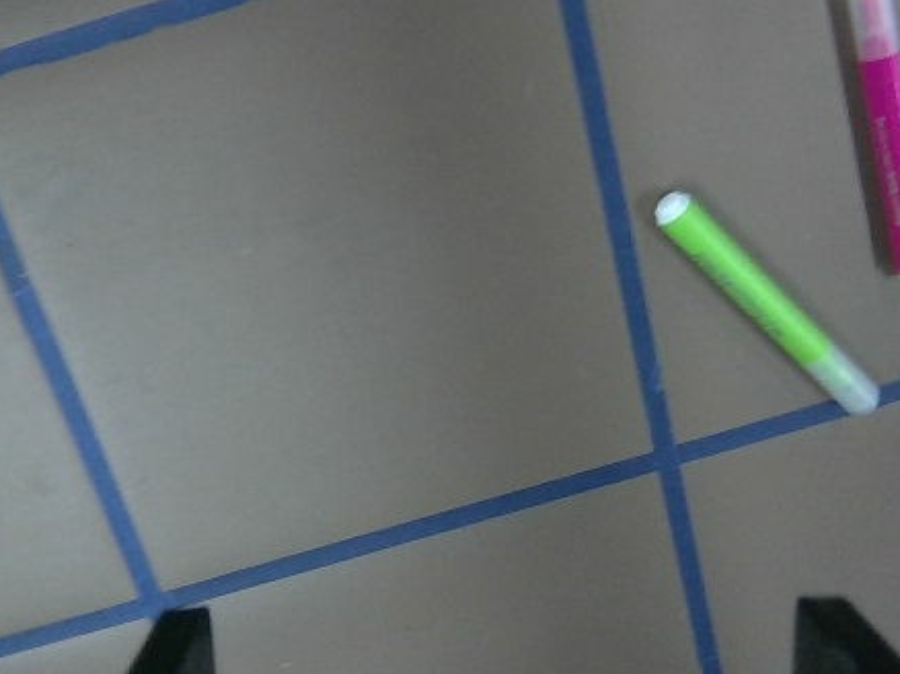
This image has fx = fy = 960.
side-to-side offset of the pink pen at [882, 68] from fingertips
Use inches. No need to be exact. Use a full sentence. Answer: Measured sideways from the fingers, the position of the pink pen at [882, 68] is 6 inches right.
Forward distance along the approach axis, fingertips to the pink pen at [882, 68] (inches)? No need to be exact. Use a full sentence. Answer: The approach depth from the fingertips to the pink pen at [882, 68] is about 8 inches.
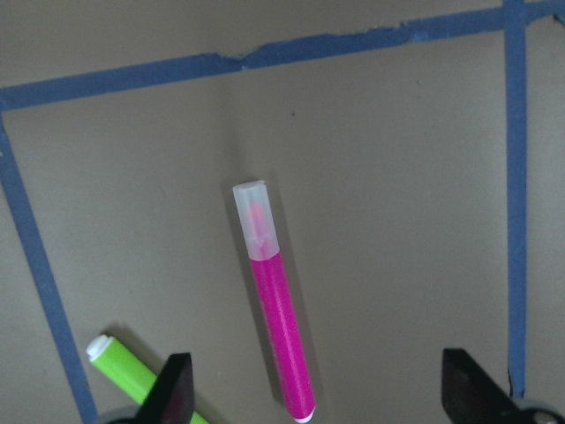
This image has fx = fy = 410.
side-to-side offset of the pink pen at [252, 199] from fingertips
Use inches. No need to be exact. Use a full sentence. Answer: Measured sideways from the fingers, the position of the pink pen at [252, 199] is 1 inch left.
